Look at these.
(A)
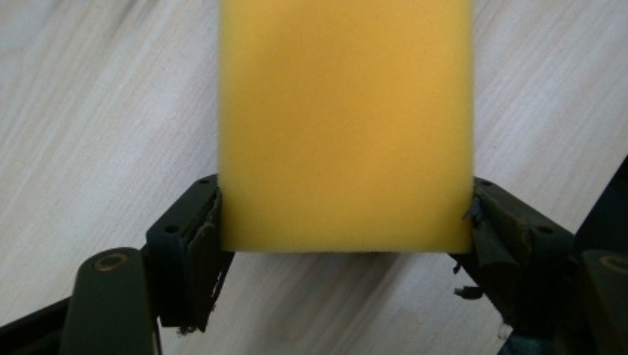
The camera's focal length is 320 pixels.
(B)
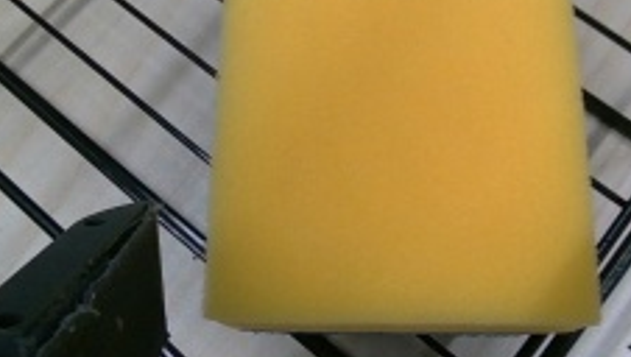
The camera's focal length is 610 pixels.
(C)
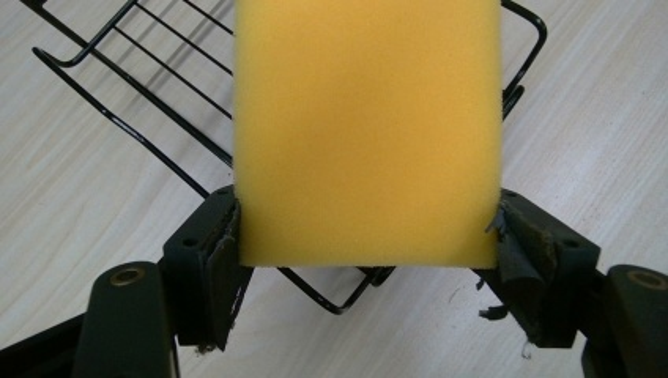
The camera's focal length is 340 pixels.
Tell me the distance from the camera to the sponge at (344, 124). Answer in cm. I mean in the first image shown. 7.7cm
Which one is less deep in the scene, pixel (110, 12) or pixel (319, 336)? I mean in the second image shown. Pixel (319, 336)
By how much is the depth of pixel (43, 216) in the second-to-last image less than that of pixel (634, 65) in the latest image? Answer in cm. 4.6cm
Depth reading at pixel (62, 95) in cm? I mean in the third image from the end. 13.5cm
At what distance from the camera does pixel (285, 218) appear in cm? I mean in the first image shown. 7.8cm
